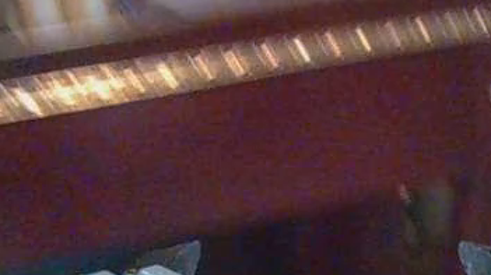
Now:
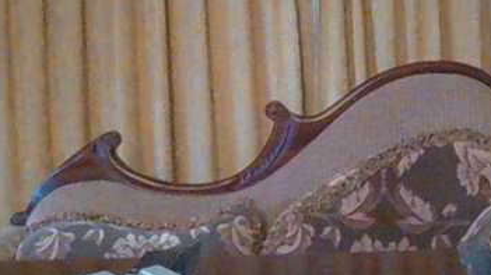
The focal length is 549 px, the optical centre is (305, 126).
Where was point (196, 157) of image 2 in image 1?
[46, 23]
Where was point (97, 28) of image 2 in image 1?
out of view
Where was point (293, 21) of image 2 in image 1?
out of view
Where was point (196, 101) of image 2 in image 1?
out of view
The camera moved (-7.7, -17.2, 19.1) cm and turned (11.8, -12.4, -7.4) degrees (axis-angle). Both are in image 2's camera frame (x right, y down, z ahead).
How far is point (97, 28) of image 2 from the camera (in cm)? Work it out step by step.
In image 1: out of view, so can't triangulate
Depth ~ 230.3 cm
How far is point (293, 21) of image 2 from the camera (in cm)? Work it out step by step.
In image 1: out of view, so can't triangulate
Depth ~ 224.6 cm
